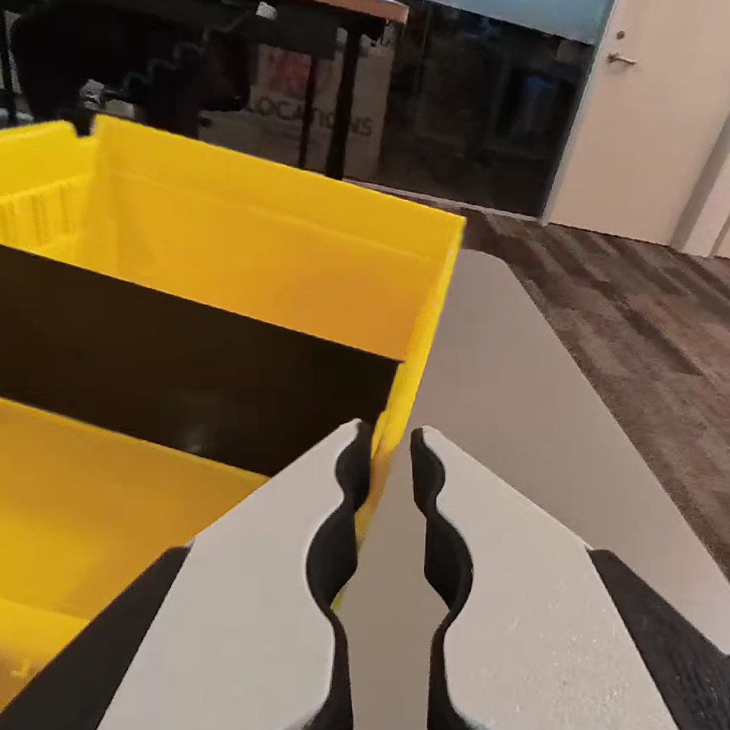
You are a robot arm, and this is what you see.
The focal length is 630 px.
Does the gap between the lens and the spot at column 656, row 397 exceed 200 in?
no
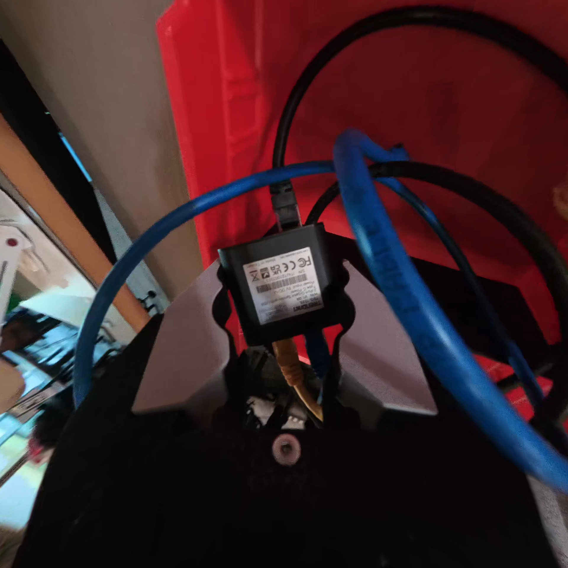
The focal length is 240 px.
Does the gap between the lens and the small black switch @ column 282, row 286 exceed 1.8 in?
yes
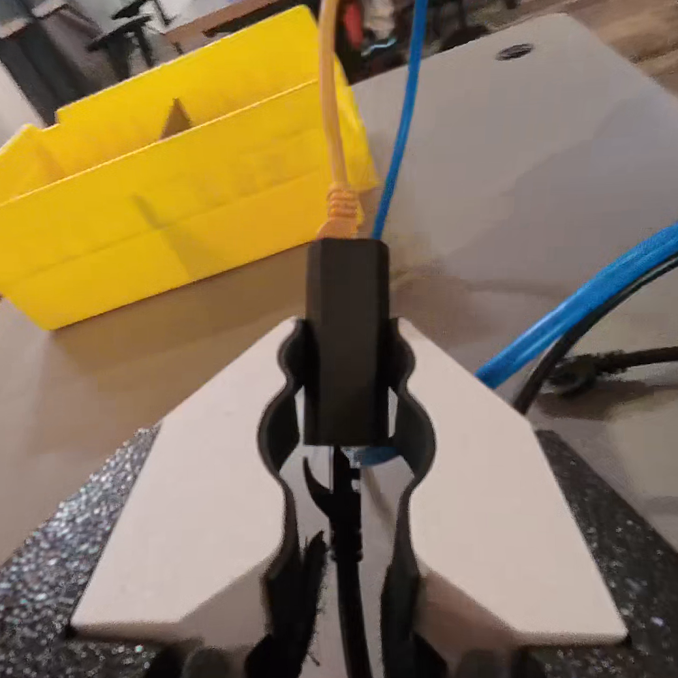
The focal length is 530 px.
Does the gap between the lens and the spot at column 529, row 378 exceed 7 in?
yes
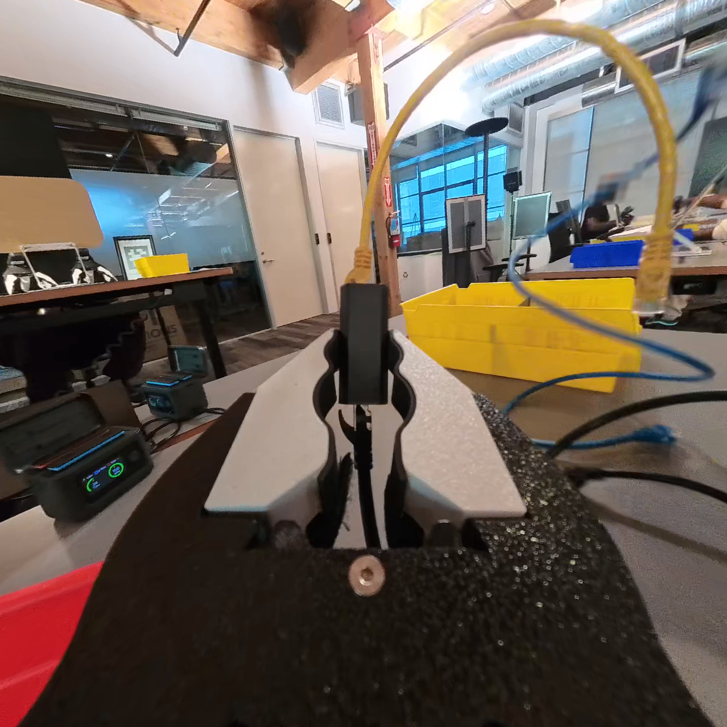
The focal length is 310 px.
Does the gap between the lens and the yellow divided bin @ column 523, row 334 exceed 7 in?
yes
